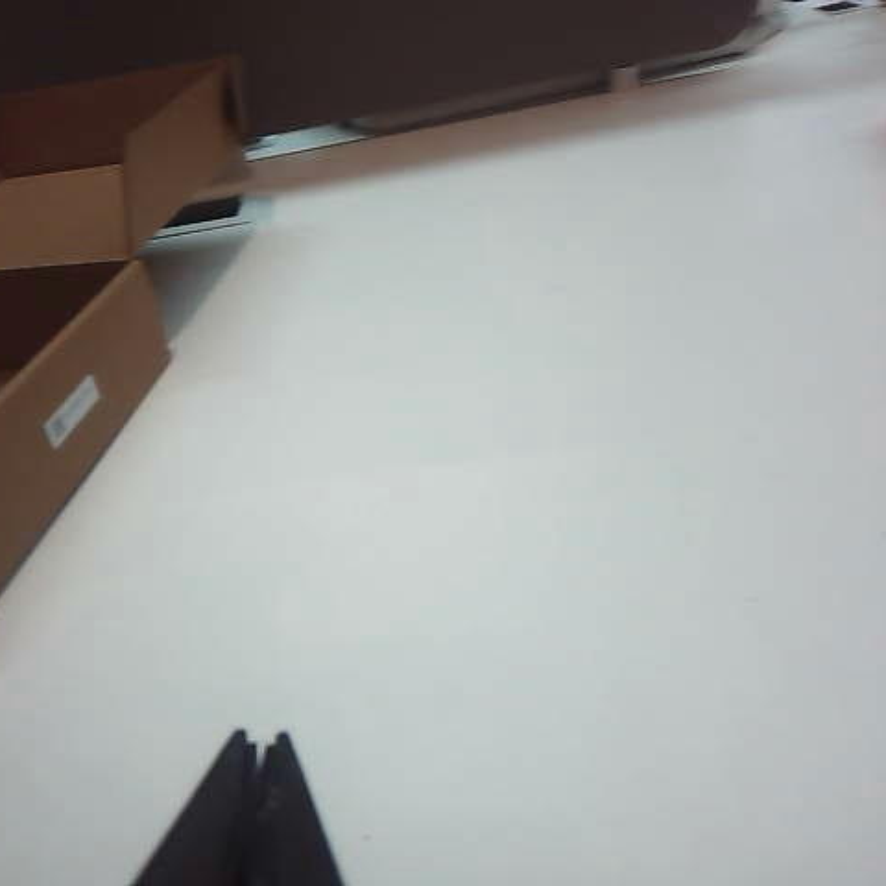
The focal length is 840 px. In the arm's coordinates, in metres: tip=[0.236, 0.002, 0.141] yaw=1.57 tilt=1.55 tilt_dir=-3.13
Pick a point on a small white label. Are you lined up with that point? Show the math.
Small white label: pixel (74, 412)
Where the gripper would land if it went straight down: below the picture
Gap right in the picture ~ -0.134 m
Gap up in the picture ~ 0.259 m
Picture right, in the arm's axes = (cos(yaw), sin(yaw)) = (cos(1.57), sin(1.57)) = (0.001, 1.000)
Picture up, in the arm's axes = (-sin(yaw), cos(yaw)) = (-1.000, 0.001)
Move = gap right * picture right + gap up * picture up = -0.134 * (0.001, 1.000) + 0.259 * (-1.000, 0.001) = (-0.259, -0.134) m
Target = tip + move = (0.236, 0.002) + (-0.259, -0.134) = (-0.023, -0.132) m
Distance to move = sqrt((-0.259)**2 + (-0.134)**2) = 0.292 m
Lined up (within 0.02 m)? 0.292 >= 0.02, so no
